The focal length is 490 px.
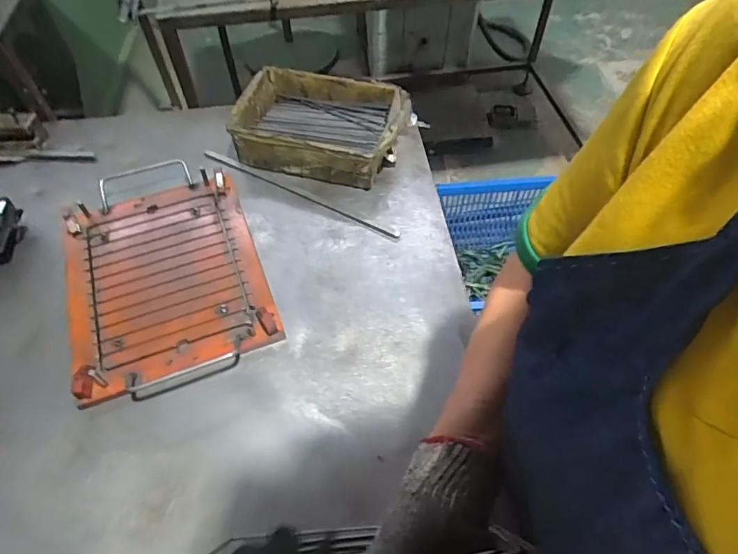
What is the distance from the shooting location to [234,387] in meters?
0.584

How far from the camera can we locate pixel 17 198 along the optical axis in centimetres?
79.9

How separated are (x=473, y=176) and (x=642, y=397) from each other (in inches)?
67.02

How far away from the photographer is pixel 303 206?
76.1cm

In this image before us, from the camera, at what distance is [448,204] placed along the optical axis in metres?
1.392

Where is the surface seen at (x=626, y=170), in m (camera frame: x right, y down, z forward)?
(0.139, -0.057, 0.262)

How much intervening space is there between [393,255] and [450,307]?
0.114 meters

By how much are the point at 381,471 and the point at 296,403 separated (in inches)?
4.94

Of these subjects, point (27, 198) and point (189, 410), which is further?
point (27, 198)

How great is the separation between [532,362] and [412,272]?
412 mm

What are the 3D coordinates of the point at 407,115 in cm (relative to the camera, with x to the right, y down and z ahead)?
(6.3, -26.4, 79.8)

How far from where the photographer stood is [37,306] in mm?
684

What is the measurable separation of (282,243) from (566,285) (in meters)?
0.515

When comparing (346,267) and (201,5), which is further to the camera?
(201,5)

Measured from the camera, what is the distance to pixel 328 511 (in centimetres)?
50.9

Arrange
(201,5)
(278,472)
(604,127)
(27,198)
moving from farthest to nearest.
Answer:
1. (201,5)
2. (27,198)
3. (278,472)
4. (604,127)

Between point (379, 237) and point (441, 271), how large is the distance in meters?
0.105

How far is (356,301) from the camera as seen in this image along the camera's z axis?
65.4cm

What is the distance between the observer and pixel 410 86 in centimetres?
199.2

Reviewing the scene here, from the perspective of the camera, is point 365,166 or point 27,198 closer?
point 365,166

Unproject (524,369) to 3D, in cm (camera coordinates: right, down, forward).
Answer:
(9.0, 5.3, 28.1)

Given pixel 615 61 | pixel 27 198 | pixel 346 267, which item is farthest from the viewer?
pixel 615 61

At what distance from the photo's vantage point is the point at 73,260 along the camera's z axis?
68.2 cm
